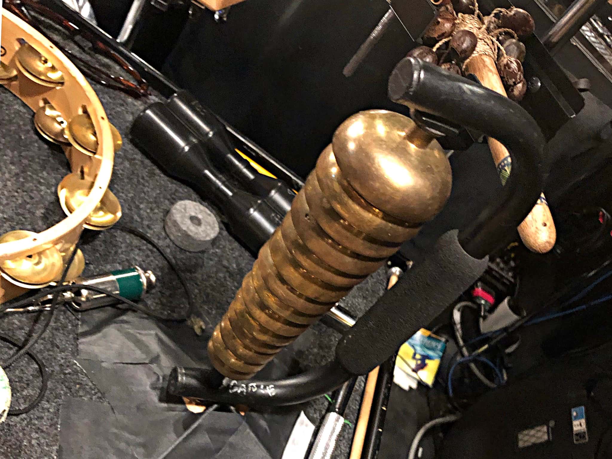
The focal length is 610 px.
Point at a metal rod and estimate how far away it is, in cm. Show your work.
Pixel: (368, 44)
Endpoints: (344, 76), (392, 10)
Apparent span = sqrt((392 - 344)**2 + (76 - 10)**2) = 82 px
Actual span ~ 9.8 cm
Depth = focal length * actual span / apparent span = 610 * 9.8 / 82 = 72.9 cm
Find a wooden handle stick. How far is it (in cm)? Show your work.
Pixel: (540, 212)
Endpoints: (476, 56), (544, 253)
Apparent span = sqrt((544 - 476)**2 + (253 - 56)**2) = 208 px
Actual span ~ 19.6 cm
Depth = focal length * actual span / apparent span = 610 * 19.6 / 208 = 57.5 cm
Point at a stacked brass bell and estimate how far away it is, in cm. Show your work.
Pixel: (333, 235)
Endpoints: (219, 371), (421, 130)
Apparent span = sqrt((421 - 219)**2 + (371 - 130)**2) = 314 px
Actual span ~ 23.9 cm
Depth = focal length * actual span / apparent span = 610 * 23.9 / 314 = 46.4 cm
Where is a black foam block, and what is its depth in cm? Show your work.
Pixel: (409, 305)
Endpoints: (343, 366), (467, 254)
Apparent span = sqrt((467 - 343)**2 + (366 - 254)**2) = 167 px
Actual span ~ 13.8 cm
Depth = focal length * actual span / apparent span = 610 * 13.8 / 167 = 50.4 cm
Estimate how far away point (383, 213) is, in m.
0.432
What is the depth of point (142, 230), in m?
0.829
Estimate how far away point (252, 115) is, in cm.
105.1
